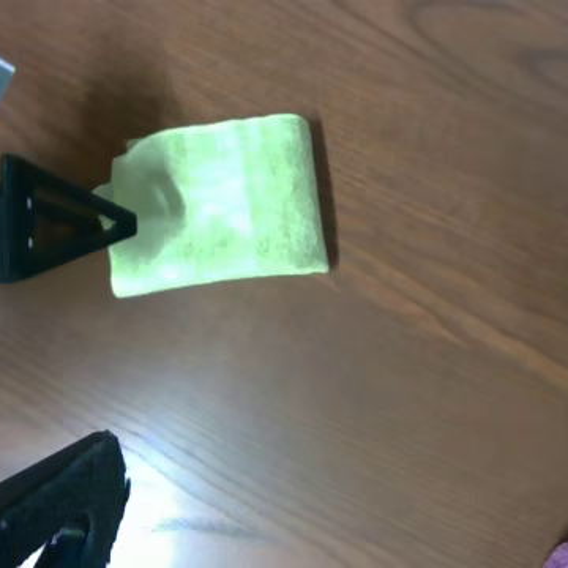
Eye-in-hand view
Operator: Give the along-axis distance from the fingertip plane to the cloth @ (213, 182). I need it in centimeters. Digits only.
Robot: 28.6
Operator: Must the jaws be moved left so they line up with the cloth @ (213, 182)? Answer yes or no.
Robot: yes
